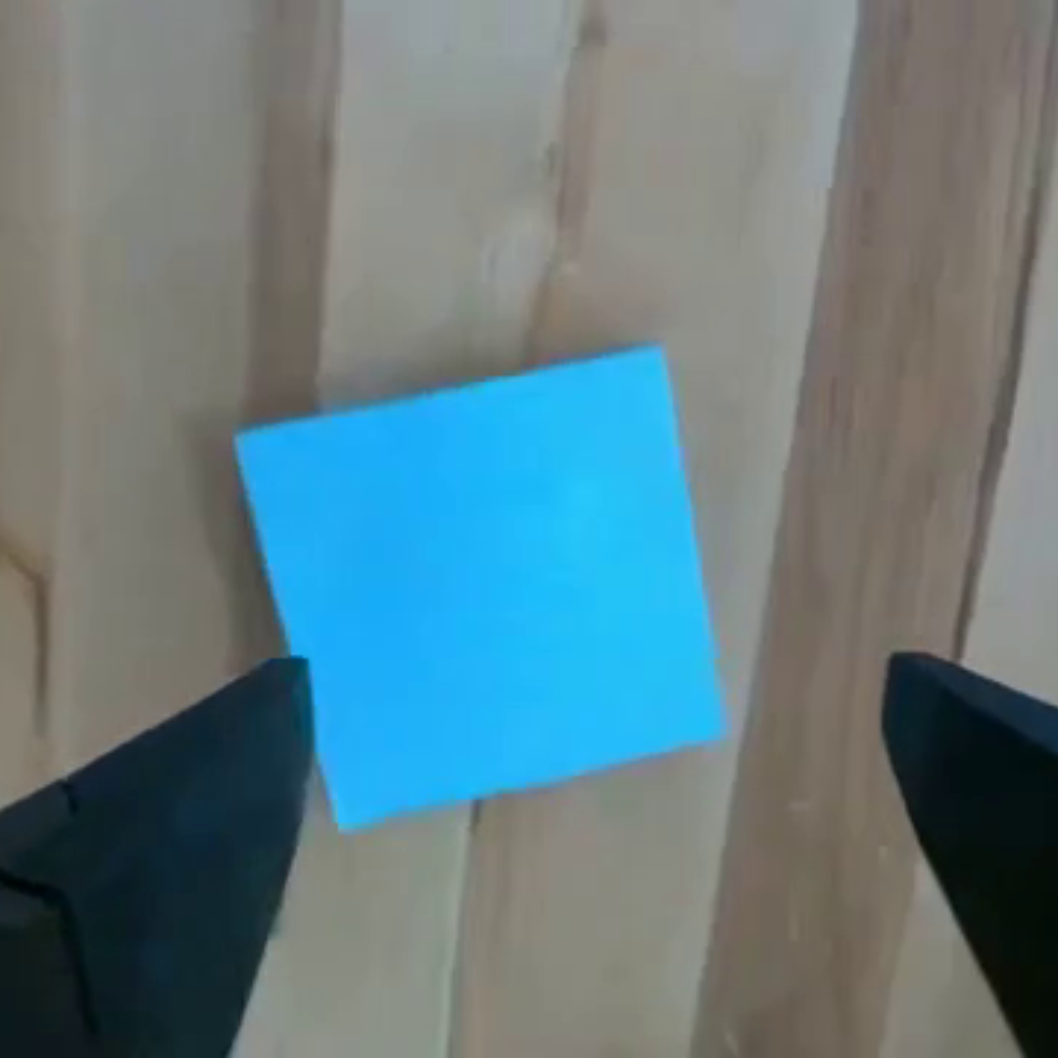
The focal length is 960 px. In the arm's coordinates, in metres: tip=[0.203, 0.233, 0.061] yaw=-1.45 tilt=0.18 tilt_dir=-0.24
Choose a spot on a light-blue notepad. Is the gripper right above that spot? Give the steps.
Light-blue notepad: at (474, 512)
Going straight down, the gripper lands at: (556, 568)
Error right in the picture ≈ -0.015 m
Error up in the picture ≈ 0.011 m
Picture right, in the arm's axes = (cos(yaw), sin(yaw)) = (cos(-1.45), sin(-1.45)) = (0.121, -0.993)
Picture up, in the arm's axes = (-sin(yaw), cos(yaw)) = (0.993, 0.121)
Move = error right × picture right + error up × picture up = -0.015 × (0.121, -0.993) + 0.011 × (0.993, 0.121) = (0.009, 0.016) m
New position = tip + move = (0.203, 0.233) + (0.009, 0.016) = (0.212, 0.249) m
Length of the move = √(0.009² + 0.016²) = 0.018 m
Lined up (within 0.02 m)? 0.018 < 0.02, so yes
